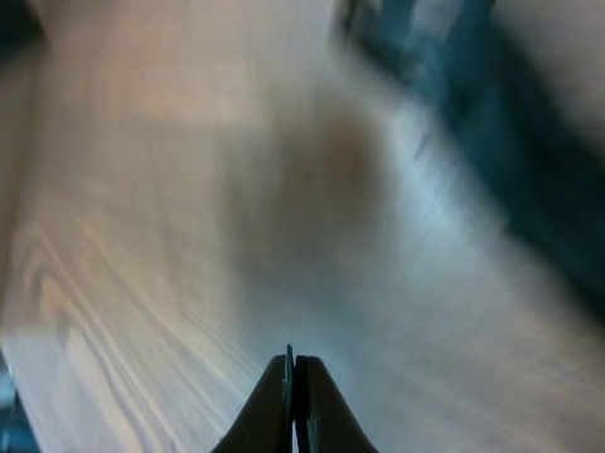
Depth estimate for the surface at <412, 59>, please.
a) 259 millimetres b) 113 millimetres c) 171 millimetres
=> c)
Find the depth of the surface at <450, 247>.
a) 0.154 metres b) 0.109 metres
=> a)
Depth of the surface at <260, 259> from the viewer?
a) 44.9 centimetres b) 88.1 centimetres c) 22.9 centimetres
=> c)
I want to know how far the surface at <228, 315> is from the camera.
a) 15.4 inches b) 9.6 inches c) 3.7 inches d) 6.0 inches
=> b)
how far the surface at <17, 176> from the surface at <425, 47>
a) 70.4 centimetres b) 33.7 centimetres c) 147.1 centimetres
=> a)
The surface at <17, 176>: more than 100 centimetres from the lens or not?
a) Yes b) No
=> b)
